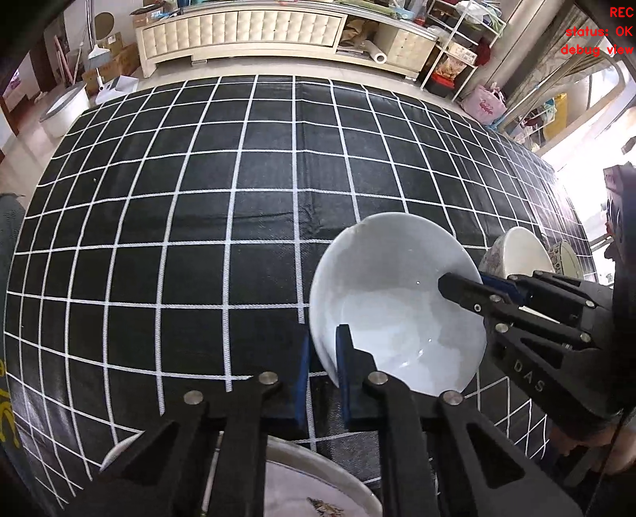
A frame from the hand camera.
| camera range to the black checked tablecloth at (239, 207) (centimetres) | 18 |
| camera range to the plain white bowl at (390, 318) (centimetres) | 16 |
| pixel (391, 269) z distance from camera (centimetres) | 16 |
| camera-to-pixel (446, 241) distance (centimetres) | 14 |
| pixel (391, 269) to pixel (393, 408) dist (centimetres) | 11 |
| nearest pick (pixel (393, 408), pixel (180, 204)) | pixel (393, 408) |
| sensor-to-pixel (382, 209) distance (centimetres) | 21 |
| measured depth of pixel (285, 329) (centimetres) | 16 |
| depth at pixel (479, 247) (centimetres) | 22 |
